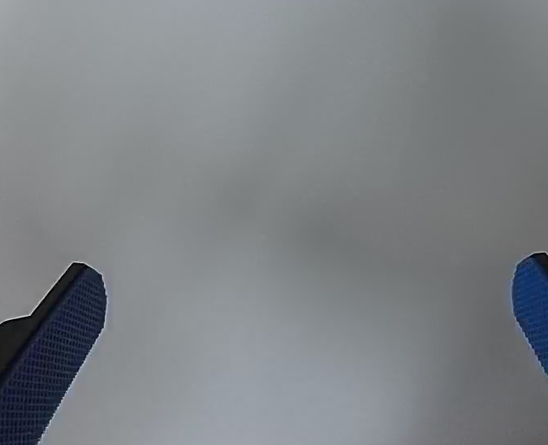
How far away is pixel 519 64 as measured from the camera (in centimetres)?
16.5

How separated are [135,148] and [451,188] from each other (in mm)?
124

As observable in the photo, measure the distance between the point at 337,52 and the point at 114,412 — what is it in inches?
6.30

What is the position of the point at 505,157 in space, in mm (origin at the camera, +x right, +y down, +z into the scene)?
(78, -20, 155)

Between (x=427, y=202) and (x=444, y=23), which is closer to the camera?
(x=427, y=202)

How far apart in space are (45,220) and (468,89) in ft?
0.586

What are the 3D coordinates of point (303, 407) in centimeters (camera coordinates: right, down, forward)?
(0.8, 5.8, 14.7)

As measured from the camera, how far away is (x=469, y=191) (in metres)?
0.155

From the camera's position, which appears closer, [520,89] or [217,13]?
[520,89]

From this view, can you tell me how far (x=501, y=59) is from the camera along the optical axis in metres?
0.167

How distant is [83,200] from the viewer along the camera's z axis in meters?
0.196

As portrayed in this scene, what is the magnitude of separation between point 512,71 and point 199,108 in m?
0.124

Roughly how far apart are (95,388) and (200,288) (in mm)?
55

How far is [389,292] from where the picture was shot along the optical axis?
0.499 ft

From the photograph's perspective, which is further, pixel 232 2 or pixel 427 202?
pixel 232 2

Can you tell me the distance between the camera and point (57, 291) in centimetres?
9.6

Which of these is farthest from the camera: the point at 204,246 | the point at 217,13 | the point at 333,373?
the point at 217,13

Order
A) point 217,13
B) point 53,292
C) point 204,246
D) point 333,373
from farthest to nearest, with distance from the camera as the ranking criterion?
1. point 217,13
2. point 204,246
3. point 333,373
4. point 53,292

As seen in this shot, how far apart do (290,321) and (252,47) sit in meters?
0.114

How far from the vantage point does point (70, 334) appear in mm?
97

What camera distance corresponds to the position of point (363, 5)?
0.634ft

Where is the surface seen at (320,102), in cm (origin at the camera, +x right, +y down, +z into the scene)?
(1.7, -4.5, 18.2)

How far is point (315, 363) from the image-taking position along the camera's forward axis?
0.495ft
